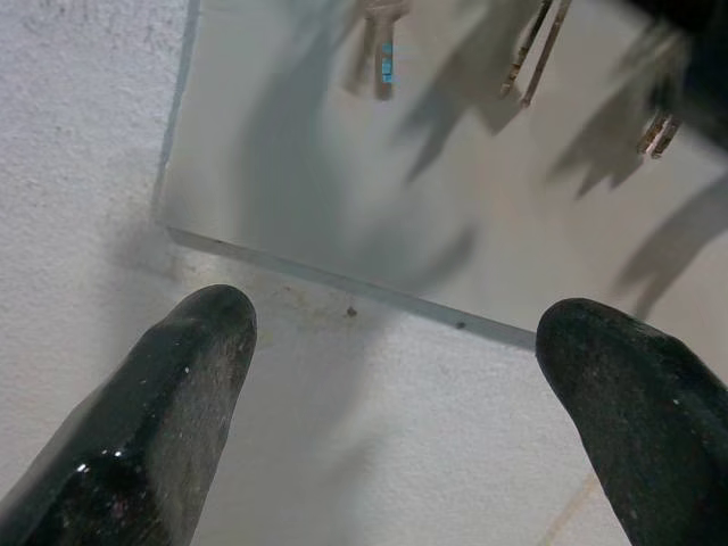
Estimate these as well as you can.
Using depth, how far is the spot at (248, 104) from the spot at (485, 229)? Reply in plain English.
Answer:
Measured point to point, the spot at (248, 104) and the spot at (485, 229) are 111 mm apart.
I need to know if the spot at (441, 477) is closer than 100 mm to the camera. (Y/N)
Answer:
N
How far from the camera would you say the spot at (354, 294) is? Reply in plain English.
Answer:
In this image, the depth of the spot at (354, 294) is roughly 218 mm.
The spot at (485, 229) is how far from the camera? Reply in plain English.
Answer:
The spot at (485, 229) appears at a camera distance of 204 mm.
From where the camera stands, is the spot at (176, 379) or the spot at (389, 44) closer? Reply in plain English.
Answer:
Between the spot at (176, 379) and the spot at (389, 44), the one closer to the camera is the spot at (176, 379).
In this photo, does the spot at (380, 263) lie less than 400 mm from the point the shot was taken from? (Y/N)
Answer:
Y
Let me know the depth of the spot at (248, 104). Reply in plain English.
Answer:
The spot at (248, 104) has a depth from the camera of 173 mm.
